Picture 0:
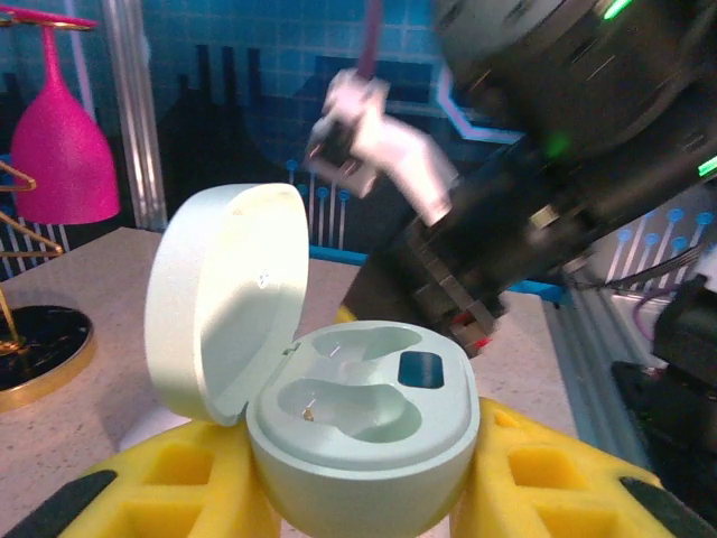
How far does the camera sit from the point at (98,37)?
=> 65.2 centimetres.
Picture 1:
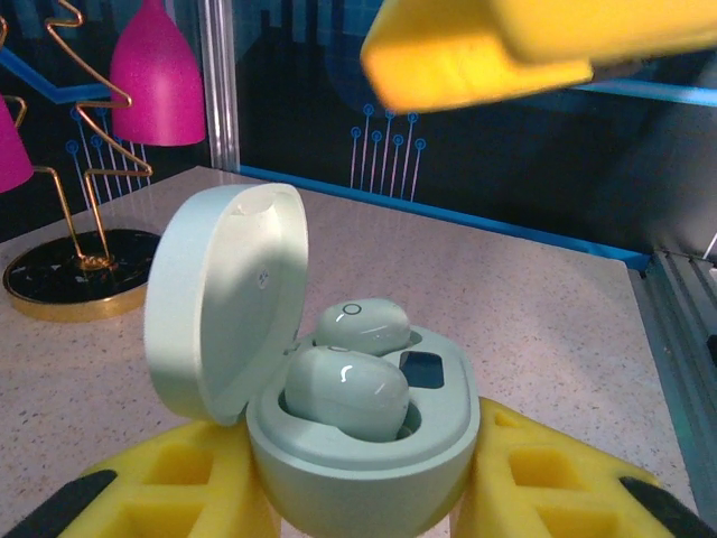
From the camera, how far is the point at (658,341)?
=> 45.6 centimetres.
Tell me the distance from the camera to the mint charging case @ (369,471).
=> 5.8 centimetres.
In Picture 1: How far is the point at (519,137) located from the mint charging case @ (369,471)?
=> 64.9 centimetres.
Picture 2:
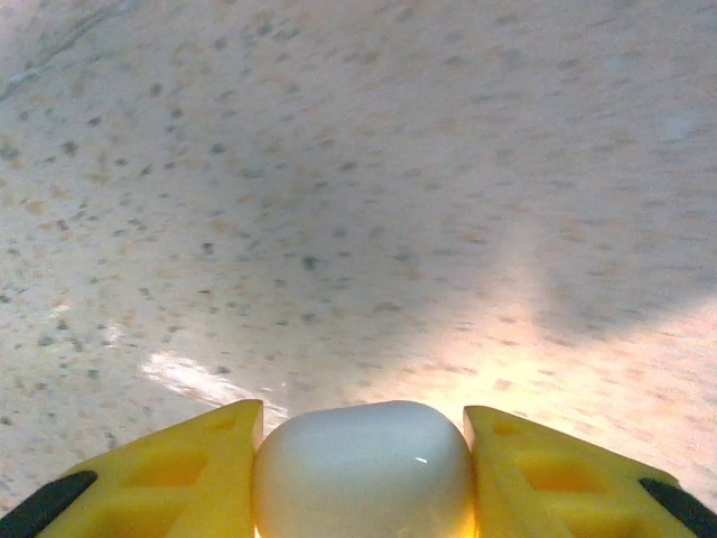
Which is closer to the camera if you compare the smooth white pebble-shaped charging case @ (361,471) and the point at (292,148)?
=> The smooth white pebble-shaped charging case @ (361,471).
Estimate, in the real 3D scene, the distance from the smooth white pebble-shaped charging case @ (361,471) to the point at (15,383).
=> 10.7 centimetres.
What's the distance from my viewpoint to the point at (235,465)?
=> 6.6 centimetres.
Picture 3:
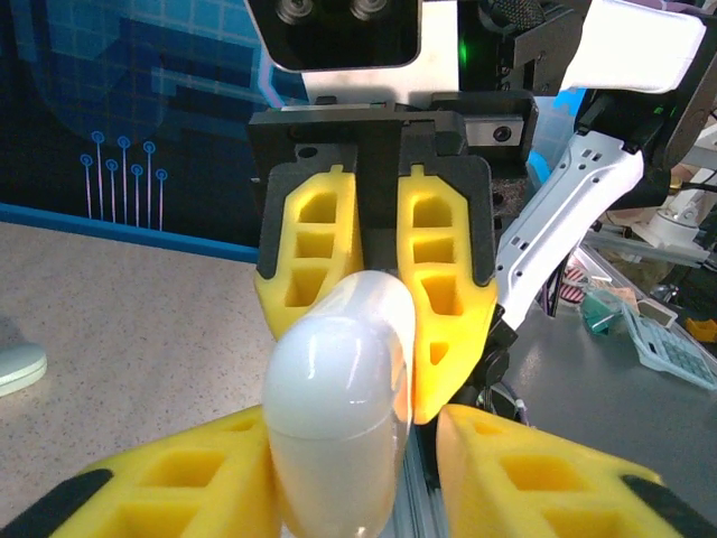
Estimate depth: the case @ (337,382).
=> 6.6 centimetres.
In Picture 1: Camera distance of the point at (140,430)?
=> 30.2 centimetres.
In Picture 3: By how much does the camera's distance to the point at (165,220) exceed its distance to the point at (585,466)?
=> 63.9 centimetres.
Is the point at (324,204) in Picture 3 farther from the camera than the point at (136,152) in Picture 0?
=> No.
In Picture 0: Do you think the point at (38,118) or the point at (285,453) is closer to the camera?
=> The point at (285,453).
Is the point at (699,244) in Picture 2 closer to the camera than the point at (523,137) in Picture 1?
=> Yes.
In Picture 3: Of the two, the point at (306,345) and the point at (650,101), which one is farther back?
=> The point at (650,101).
